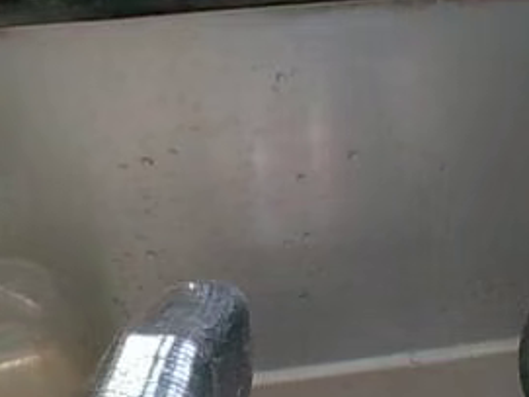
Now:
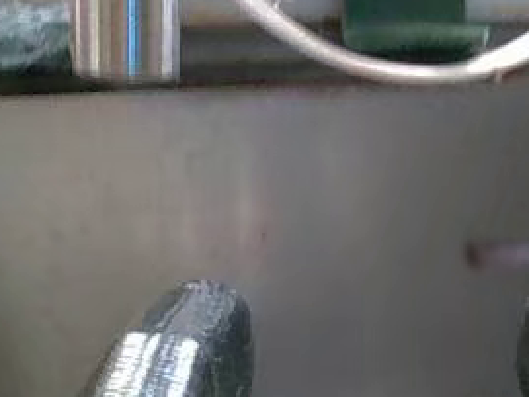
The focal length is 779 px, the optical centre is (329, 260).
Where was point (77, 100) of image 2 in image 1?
[164, 21]
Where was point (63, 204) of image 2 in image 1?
[154, 127]
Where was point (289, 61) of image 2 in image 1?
out of view
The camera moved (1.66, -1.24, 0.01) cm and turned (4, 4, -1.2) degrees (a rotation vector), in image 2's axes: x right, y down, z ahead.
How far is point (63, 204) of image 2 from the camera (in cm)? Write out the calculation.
Match in image 1: (154, 127)
Lens distortion: small
Without the rotation = (154, 127) rotated by (-4, -4, 1.2) degrees = (100, 176)
Parallax in x = 100 - 63 = 37 px
Pixels from centre = 100 - 329 = -229 px
Depth = (focal length * move right - pixels from centre * move ahead) / parallax = (779 * 1.66 - (-229) * 0.01) / 37 = (1293.14 - (-2.29)) / 37 = 1295.43 / 37 = 35.0 cm
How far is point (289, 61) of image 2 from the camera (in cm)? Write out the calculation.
Match in image 1: out of view, so can't triangulate
Depth by eye ≈ 34.9 cm
